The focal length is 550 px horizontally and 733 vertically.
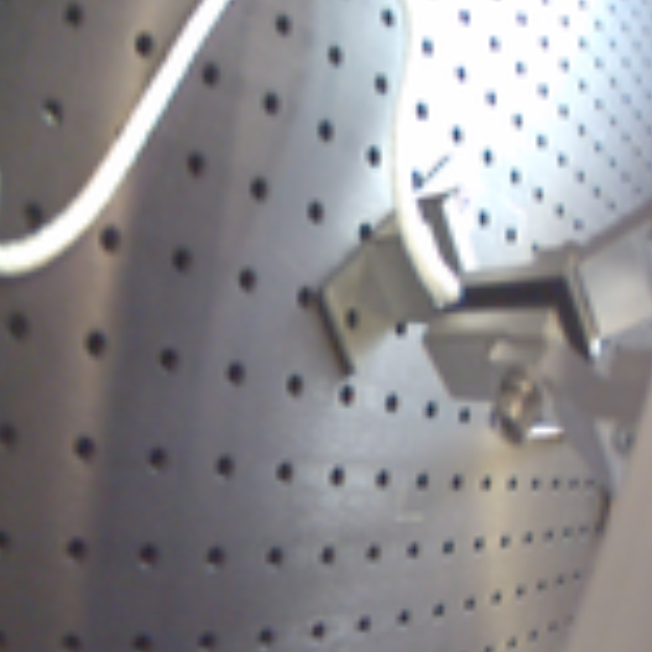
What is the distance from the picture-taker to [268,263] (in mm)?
196

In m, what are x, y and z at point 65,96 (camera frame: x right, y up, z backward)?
(-0.080, 0.053, -0.150)

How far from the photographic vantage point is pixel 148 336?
0.170 meters

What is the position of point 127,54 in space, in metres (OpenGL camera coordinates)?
(-0.064, 0.066, -0.161)

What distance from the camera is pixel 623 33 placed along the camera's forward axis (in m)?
0.380

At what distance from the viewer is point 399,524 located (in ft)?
0.780

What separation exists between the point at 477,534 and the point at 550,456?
0.245 feet

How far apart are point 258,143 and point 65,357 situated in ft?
0.285

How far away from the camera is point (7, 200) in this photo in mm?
141

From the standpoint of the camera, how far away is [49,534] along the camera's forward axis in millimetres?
151

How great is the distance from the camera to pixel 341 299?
8.29 inches

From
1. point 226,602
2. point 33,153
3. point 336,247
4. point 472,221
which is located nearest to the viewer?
point 33,153

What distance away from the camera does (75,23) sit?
15.9cm

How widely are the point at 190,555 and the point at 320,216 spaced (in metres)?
0.107

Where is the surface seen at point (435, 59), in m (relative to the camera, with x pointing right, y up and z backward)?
(0.052, 0.095, -0.245)

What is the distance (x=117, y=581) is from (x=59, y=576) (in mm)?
19

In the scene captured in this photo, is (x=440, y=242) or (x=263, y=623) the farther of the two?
(x=440, y=242)

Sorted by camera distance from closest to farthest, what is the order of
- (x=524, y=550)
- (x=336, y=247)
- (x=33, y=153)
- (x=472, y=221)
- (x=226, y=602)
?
(x=33, y=153), (x=226, y=602), (x=336, y=247), (x=472, y=221), (x=524, y=550)

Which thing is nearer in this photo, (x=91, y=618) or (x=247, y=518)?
(x=91, y=618)

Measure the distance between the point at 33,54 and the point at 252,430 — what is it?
0.395ft

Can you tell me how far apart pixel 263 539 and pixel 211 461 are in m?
0.032

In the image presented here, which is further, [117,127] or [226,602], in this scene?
[226,602]

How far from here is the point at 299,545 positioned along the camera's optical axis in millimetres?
206
